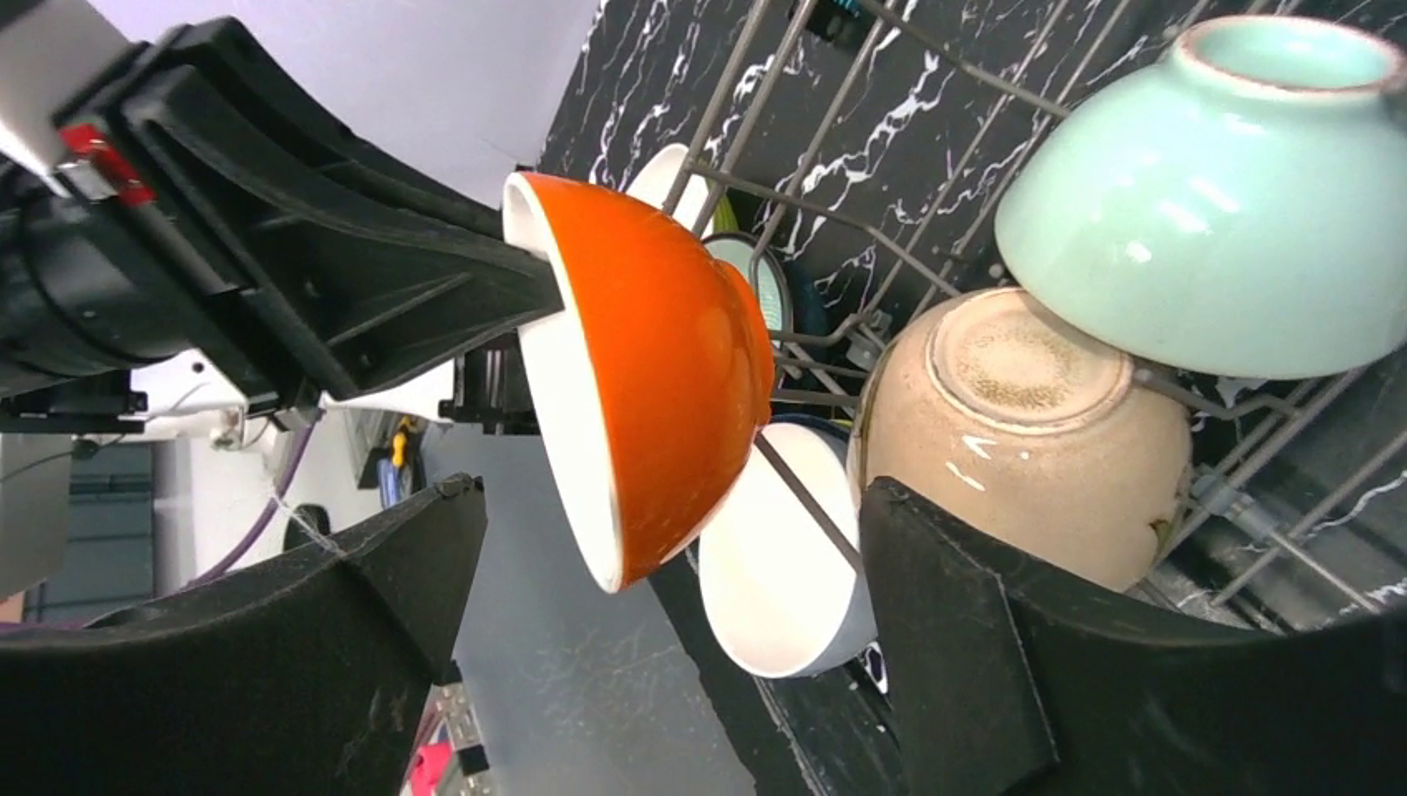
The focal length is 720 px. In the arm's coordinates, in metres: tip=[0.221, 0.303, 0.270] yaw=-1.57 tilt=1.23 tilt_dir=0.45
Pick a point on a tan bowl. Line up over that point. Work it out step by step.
Tan bowl: pixel (1009, 422)
Going straight down, the gripper lands at: (1131, 493)
Error right in the image ≈ 0.019 m, after correcting for the viewing angle (in raw pixels, the point is left of the landing spot)
Error up in the image ≈ 0.020 m
Image right, in the arm's axes = (cos(yaw), sin(yaw)) = (cos(-1.57), sin(-1.57)) = (0.001, -1.000)
Image up, in the arm's axes = (-sin(yaw), cos(yaw)) = (1.000, 0.001)
Move = error right · image right + error up · image up = 0.019 · (0.001, -1.000) + 0.020 · (1.000, 0.001) = (0.020, -0.019) m
Target = tip + move = (0.221, 0.303) + (0.020, -0.019) = (0.241, 0.284) m
Length of the move = √(0.020² + (-0.019)²) = 0.028 m
Lined up before the move (within 0.02 m)? 0.028 ≥ 0.02, so no
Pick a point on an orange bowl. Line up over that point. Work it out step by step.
Orange bowl: pixel (647, 364)
Going straight down, the gripper lands at: (1131, 493)
Error right in the image ≈ -0.003 m
Error up in the image ≈ 0.027 m
Image right, in the arm's axes = (cos(yaw), sin(yaw)) = (cos(-1.57), sin(-1.57)) = (0.001, -1.000)
Image up, in the arm's axes = (-sin(yaw), cos(yaw)) = (1.000, 0.001)
Move = error right · image right + error up · image up = -0.003 · (0.001, -1.000) + 0.027 · (1.000, 0.001) = (0.027, 0.003) m
Target = tip + move = (0.221, 0.303) + (0.027, 0.003) = (0.248, 0.306) m
Length of the move = √(0.027² + 0.003²) = 0.027 m
Lined up before the move (within 0.02 m)? 0.027 ≥ 0.02, so no
